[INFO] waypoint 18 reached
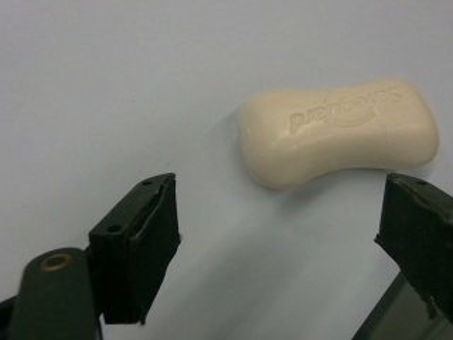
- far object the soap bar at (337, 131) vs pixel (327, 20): Pixel (327, 20)
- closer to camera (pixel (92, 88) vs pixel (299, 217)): Pixel (299, 217)
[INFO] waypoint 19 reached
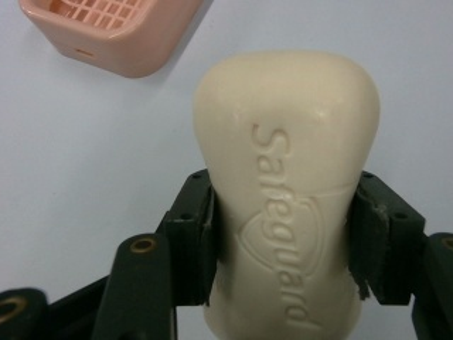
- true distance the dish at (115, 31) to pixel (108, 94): 4.2 centimetres
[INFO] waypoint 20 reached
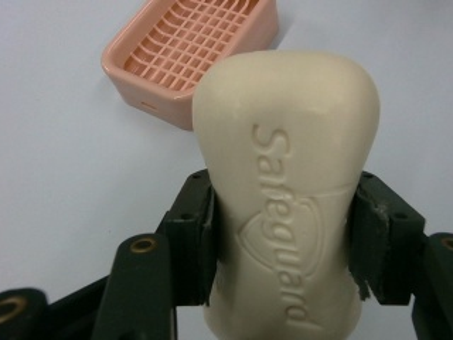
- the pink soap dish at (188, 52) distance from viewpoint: 22.4 centimetres
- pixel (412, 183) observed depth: 17.3 centimetres
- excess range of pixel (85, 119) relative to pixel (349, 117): 16.8 centimetres
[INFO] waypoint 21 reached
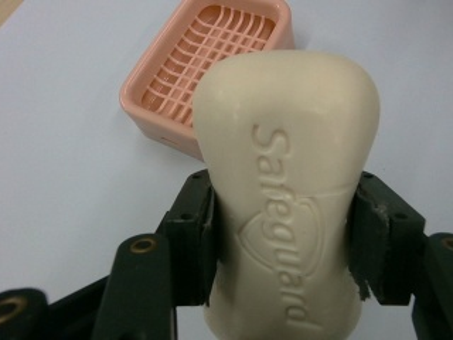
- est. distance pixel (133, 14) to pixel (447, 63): 26.5 centimetres
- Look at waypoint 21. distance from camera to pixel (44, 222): 22.7 centimetres
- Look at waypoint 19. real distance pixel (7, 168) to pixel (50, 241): 5.6 centimetres
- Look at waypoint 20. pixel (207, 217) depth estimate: 8.1 centimetres
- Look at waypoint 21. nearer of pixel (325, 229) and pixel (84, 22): Pixel (325, 229)
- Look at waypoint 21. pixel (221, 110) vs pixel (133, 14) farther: Pixel (133, 14)
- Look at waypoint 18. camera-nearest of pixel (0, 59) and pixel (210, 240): Pixel (210, 240)
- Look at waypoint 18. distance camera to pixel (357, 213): 14.6 centimetres
